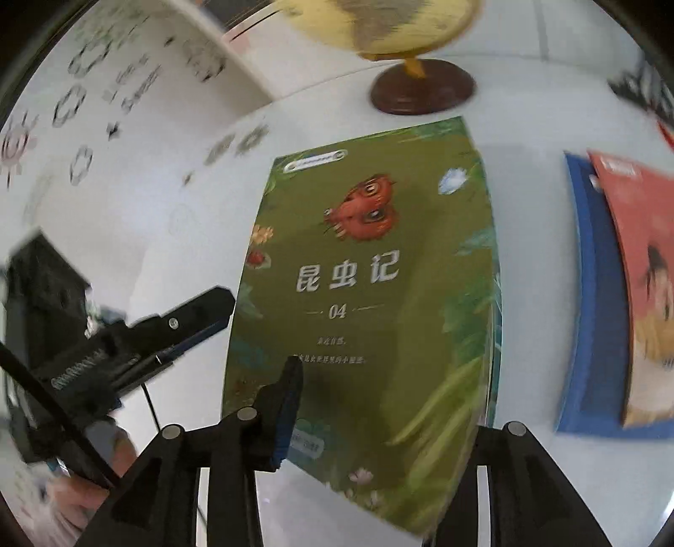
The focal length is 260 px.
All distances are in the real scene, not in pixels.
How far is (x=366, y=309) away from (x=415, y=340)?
0.102ft

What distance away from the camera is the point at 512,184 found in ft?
0.518

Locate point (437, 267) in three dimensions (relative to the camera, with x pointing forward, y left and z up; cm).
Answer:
(12.2, -4.8, 1.5)

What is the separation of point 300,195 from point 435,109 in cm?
18.0

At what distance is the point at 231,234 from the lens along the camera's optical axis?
11.51 inches

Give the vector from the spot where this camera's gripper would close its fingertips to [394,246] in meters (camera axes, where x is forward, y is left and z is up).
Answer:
(0.009, -0.028, 0.065)

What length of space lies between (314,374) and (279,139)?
336 millimetres

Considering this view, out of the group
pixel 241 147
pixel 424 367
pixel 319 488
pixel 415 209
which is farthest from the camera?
pixel 241 147

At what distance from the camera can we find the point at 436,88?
0.200 meters

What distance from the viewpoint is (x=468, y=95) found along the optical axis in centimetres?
19.1

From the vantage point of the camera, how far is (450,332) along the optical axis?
10.8cm

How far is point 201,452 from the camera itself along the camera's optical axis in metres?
0.065

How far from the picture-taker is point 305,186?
0.180 meters

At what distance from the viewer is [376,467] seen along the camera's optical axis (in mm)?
103

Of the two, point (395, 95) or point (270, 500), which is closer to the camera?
point (270, 500)

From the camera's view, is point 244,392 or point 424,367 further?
point 244,392

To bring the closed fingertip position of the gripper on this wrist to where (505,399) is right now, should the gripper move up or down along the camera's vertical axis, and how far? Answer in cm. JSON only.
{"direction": "down", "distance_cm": 2.5}

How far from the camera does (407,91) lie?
216mm

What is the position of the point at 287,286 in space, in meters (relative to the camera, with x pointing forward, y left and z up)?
(0.160, 0.033, 0.007)

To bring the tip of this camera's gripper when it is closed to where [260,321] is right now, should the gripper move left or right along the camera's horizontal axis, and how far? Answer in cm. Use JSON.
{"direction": "left", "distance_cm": 5.2}

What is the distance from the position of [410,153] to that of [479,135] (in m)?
0.105

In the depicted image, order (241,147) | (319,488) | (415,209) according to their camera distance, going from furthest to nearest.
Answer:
1. (241,147)
2. (319,488)
3. (415,209)

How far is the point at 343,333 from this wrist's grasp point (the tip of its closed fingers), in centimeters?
1.9

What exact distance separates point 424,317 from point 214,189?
1.298 feet

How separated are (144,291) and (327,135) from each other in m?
0.428

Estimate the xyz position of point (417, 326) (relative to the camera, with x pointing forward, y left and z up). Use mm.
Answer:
(119, -36, -13)

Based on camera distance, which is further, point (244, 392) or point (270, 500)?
point (270, 500)
